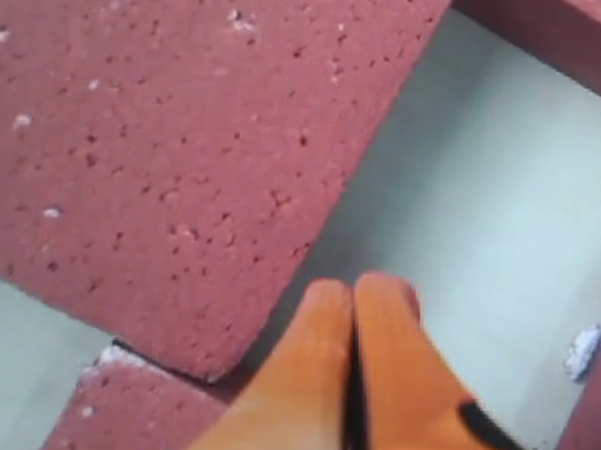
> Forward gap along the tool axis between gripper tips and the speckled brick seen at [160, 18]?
The speckled brick seen at [160, 18]: 2.5 in.
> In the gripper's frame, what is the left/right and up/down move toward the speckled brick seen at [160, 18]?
It's 1.7 in to the left and 1.5 in up in the gripper's frame.
